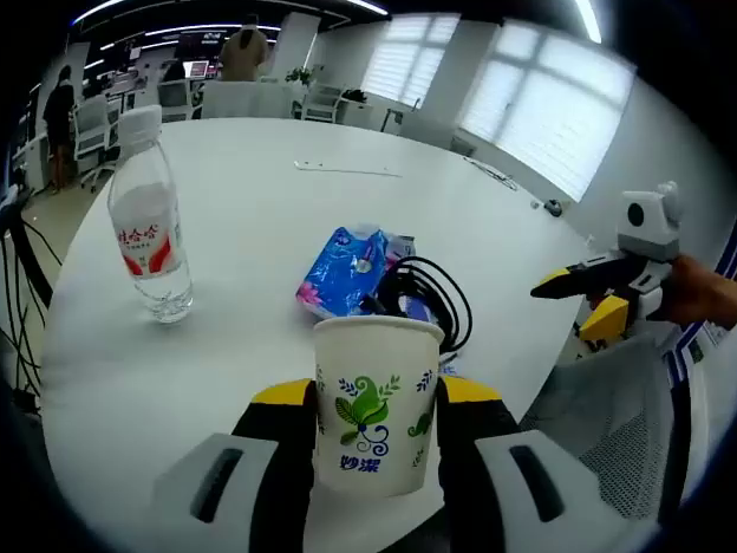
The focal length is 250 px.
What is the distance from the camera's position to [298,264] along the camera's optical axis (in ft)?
0.92

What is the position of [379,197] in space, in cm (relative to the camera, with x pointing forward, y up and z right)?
(48.6, 15.8, 2.2)

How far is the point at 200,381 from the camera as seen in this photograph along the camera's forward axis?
0.15m

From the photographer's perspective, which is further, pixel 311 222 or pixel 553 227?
pixel 553 227

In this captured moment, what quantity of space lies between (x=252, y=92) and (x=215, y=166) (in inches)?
28.85

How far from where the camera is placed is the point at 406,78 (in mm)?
2870

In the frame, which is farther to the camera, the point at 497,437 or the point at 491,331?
the point at 491,331

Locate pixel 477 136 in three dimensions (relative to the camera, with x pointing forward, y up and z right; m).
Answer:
(2.346, 1.613, 1.248)

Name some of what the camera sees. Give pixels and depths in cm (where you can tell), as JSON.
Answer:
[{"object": "coiled black cable", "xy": [426, 303]}, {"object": "clear water bottle", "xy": [148, 233]}, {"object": "round white table", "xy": [262, 205], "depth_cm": 34.7}, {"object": "white paper cup", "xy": [377, 399], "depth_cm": 8.8}, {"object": "thin strip", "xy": [346, 170], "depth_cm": 55.0}, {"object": "grey mesh chair", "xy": [613, 417]}]

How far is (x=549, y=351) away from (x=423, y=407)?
337 mm

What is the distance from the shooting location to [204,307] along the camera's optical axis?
198mm

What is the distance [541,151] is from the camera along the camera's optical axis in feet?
6.05

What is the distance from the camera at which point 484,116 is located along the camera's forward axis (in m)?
2.20

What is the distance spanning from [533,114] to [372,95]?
8.864ft

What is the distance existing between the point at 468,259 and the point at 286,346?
340 millimetres

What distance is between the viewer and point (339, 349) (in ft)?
0.33

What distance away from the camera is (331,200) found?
0.42 meters

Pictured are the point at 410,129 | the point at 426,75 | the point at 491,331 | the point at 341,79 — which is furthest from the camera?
the point at 341,79
